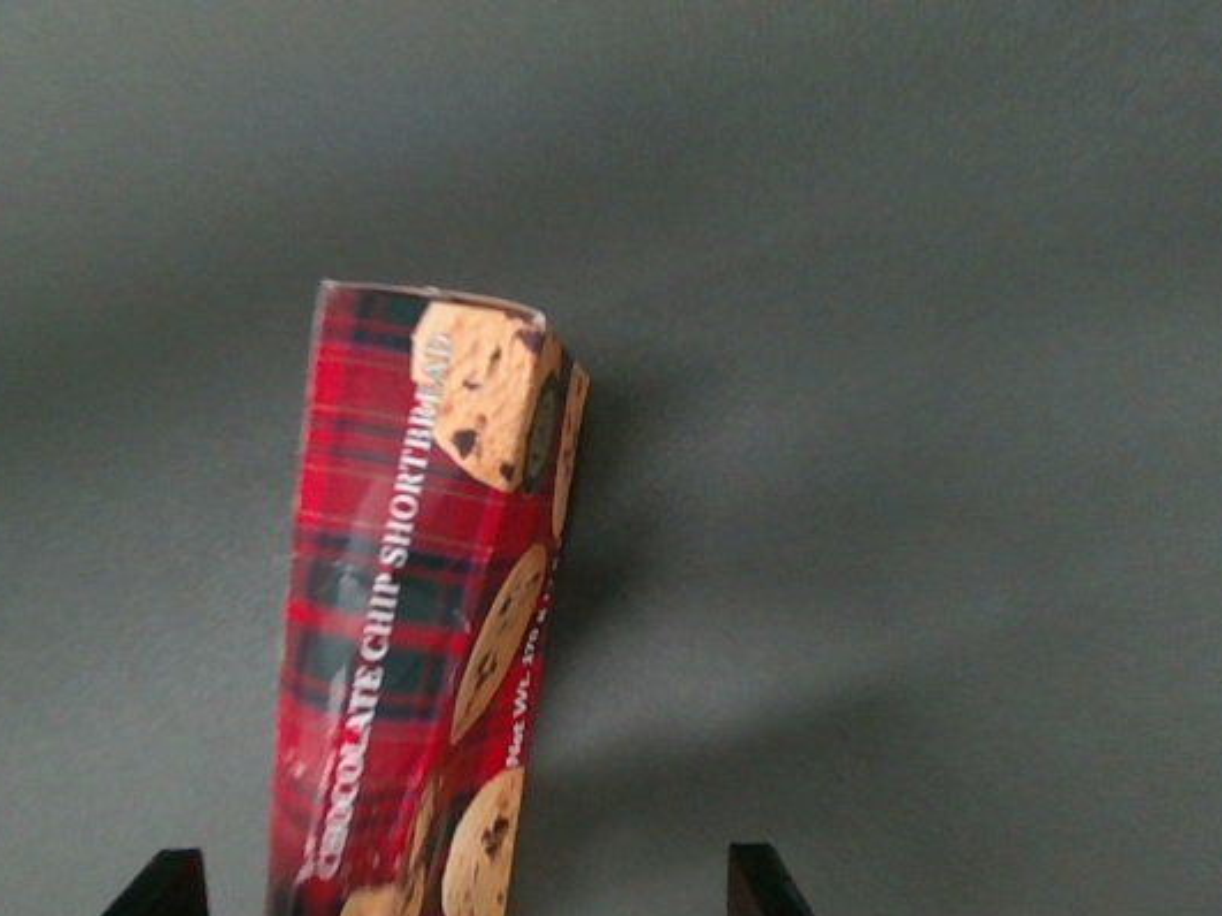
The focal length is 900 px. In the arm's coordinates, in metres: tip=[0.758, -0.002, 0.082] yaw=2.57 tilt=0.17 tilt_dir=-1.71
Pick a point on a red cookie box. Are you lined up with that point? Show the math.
Red cookie box: at (417, 716)
Going straight down, the gripper lands at: (491, 776)
Offset right in the picture ≈ -0.006 m
Offset up in the picture ≈ 0.026 m
Picture right, in the arm's axes = (cos(yaw), sin(yaw)) = (cos(2.57), sin(2.57)) = (-0.841, 0.541)
Picture up, in the arm's axes = (-sin(yaw), cos(yaw)) = (-0.541, -0.841)
Move = offset right * picture right + offset up * picture up = -0.006 * (-0.841, 0.541) + 0.026 * (-0.541, -0.841) = (-0.009, -0.025) m
Target = tip + move = (0.758, -0.002) + (-0.009, -0.025) = (0.749, -0.027) m
Distance to move = sqrt((-0.009)^2 + (-0.025)^2) = 0.027 m
Lined up (within 0.02 m)? 0.027 >= 0.02, so no
